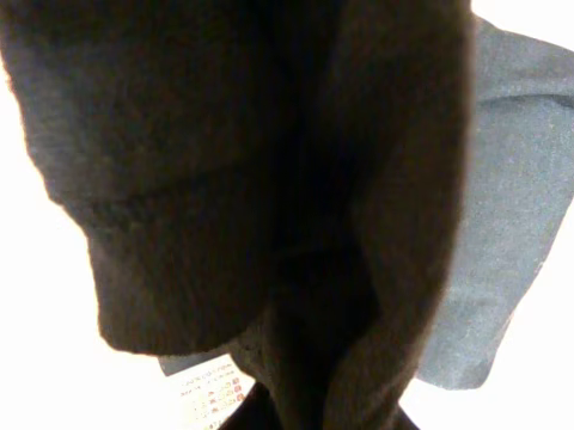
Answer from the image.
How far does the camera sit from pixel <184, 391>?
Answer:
around 298 mm
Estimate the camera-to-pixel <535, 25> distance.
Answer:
around 167 mm
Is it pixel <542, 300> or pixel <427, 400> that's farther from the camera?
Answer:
pixel <427, 400>
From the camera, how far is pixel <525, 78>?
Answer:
around 166 mm
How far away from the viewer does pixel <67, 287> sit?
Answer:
around 284 mm
